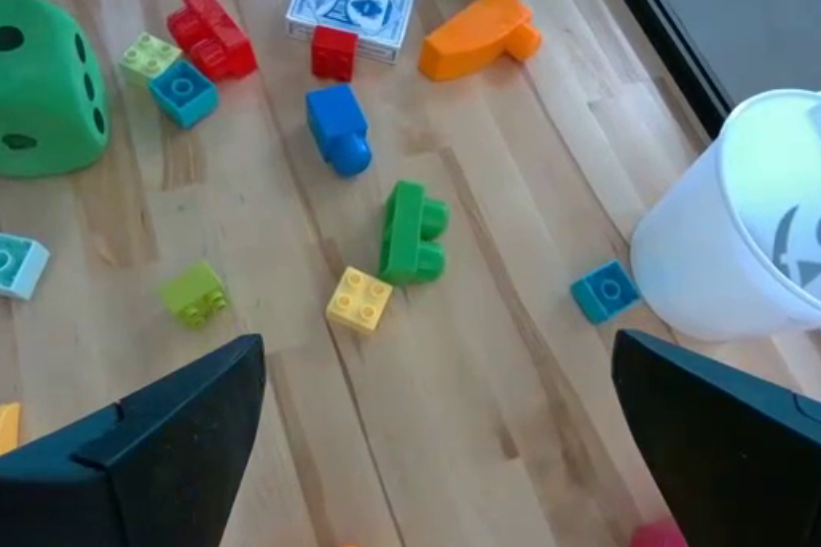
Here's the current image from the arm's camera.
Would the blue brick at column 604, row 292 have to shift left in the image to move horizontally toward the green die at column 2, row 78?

yes

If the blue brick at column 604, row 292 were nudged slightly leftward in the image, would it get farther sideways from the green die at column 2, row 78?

no

